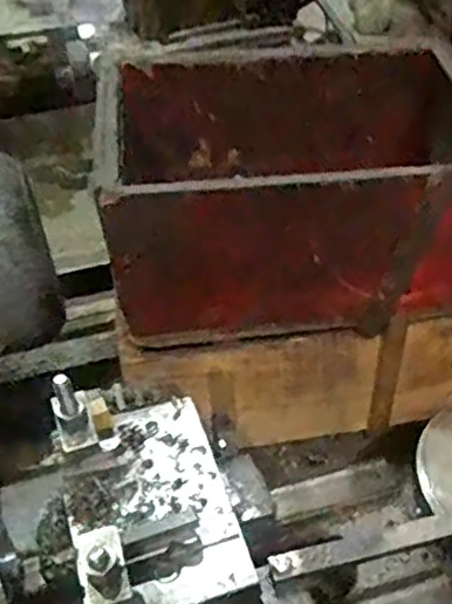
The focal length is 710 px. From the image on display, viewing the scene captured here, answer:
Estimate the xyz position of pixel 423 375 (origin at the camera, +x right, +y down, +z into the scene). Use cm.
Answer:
(20.7, 7.6, 73.4)

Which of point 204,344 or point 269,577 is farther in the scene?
point 204,344

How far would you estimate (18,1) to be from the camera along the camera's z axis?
4.002 feet

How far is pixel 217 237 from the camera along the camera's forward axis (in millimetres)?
609

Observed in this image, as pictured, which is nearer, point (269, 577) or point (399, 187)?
point (269, 577)

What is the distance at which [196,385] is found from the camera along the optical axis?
27.45 inches

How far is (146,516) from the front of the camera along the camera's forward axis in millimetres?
496

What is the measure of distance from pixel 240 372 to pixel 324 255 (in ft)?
0.50

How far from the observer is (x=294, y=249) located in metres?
0.62

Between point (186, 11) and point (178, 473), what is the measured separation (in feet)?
3.08

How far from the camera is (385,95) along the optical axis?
0.78 meters

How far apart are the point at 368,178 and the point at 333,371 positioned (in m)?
0.22

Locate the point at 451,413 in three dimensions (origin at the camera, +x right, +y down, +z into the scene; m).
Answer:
(0.200, 0.098, 0.614)

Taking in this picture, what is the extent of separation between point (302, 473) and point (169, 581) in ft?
1.10

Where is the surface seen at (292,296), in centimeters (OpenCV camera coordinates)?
(6.0, -0.4, 65.0)

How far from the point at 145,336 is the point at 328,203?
0.667 feet

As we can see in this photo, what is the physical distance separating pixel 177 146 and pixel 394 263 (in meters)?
0.28

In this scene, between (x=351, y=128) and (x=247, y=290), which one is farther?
(x=351, y=128)

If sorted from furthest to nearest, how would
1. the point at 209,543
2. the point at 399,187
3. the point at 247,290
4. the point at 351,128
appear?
the point at 351,128 → the point at 247,290 → the point at 399,187 → the point at 209,543

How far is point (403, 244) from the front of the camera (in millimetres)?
614

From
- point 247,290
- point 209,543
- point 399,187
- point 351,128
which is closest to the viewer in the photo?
point 209,543

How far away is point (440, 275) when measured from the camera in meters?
0.66

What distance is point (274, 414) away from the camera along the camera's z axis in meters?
0.75
